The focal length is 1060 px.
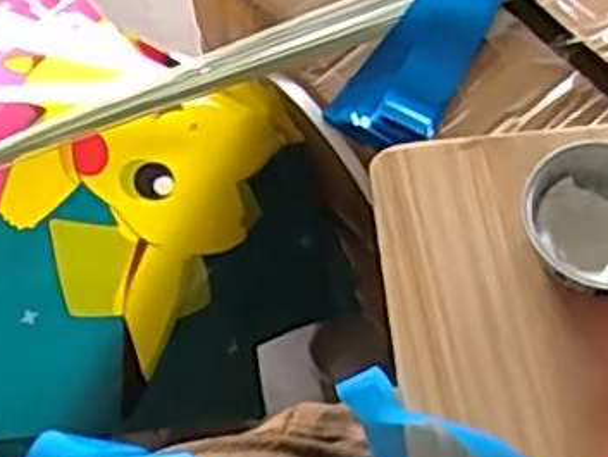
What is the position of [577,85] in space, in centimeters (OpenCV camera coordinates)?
(22.2, -11.6, 85.3)

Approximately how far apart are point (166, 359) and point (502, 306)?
0.390 m

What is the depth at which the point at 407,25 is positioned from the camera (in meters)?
0.865

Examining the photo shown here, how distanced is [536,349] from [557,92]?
0.356 meters

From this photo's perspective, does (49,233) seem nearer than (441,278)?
No

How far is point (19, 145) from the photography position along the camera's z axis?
2.612ft

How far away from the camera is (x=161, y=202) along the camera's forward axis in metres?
0.889

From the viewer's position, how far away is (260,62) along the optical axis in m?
0.841

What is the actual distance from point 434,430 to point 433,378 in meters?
0.029

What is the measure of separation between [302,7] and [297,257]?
232 mm

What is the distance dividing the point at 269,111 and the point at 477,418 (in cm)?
46.7

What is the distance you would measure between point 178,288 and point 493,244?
1.201ft

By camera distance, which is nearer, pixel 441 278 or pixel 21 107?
pixel 441 278

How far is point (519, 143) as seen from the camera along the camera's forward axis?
0.607 m

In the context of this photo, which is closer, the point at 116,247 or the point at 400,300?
the point at 400,300

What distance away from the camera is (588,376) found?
0.544m

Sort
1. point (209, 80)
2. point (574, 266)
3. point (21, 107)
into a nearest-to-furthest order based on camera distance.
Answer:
point (574, 266)
point (209, 80)
point (21, 107)

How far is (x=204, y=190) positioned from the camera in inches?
35.48

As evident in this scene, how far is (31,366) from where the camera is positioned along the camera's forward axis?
0.833 metres

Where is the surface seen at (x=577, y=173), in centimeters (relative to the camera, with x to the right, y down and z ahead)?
(15.0, -3.0, 57.6)

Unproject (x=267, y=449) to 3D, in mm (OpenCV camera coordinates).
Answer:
(-21, 126, 614)

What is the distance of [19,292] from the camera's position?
2.838ft

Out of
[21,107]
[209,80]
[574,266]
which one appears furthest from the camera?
[21,107]
